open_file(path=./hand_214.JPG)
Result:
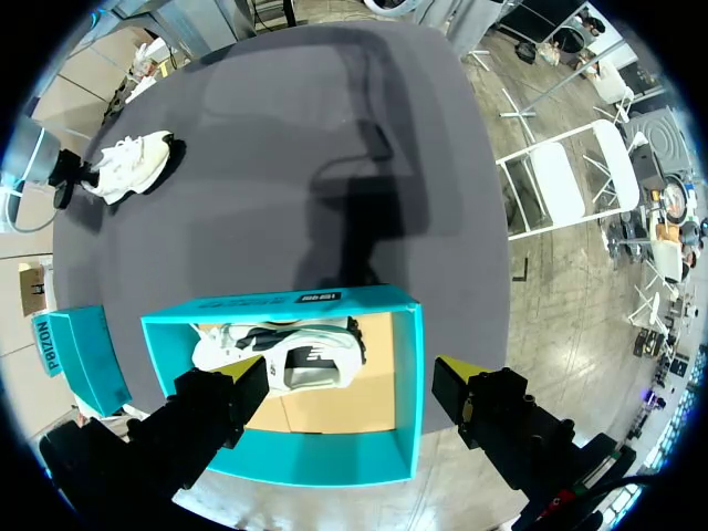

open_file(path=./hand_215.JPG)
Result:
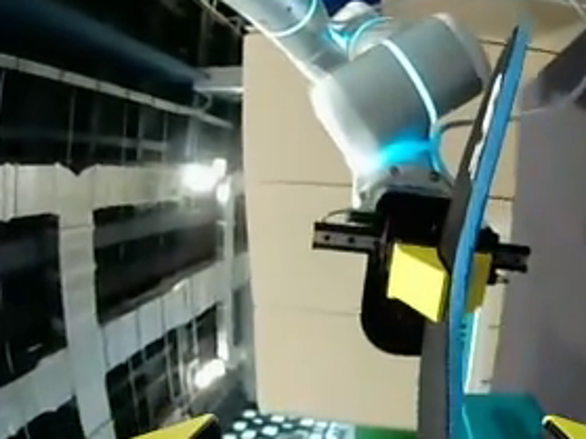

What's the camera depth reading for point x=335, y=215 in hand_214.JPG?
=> Approximately 14.2in.
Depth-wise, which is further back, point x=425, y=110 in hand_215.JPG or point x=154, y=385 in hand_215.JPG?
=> Point x=154, y=385 in hand_215.JPG.
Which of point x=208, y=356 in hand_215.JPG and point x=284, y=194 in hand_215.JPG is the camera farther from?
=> Point x=208, y=356 in hand_215.JPG.
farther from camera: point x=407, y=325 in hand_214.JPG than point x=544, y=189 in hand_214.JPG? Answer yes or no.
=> No.
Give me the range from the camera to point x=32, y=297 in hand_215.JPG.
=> Approximately 183.6in.
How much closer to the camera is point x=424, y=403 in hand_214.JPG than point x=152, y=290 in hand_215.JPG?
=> 243.3in.
